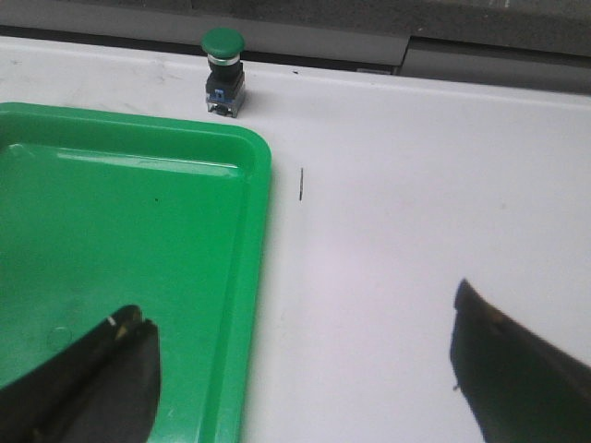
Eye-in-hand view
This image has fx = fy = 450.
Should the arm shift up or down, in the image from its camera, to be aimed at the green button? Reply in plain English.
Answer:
It has to go up to point at the green button.
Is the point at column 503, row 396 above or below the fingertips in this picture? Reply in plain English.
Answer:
In the picture, the point at column 503, row 396 is below the fingertips.
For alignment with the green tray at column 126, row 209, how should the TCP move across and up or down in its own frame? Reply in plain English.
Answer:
In the gripper frame, pointing the fingers straight at the green tray at column 126, row 209 calls for a shift of 14.3 centimetres to the left and 6.2 centimetres down.
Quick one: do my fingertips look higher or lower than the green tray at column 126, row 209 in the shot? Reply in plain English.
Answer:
In the shot, the fingertips appear lower than the green tray at column 126, row 209.
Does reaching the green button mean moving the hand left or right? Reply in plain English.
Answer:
Left for the green button.
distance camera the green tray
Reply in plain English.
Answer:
The camera is 38.0 centimetres from the green tray.
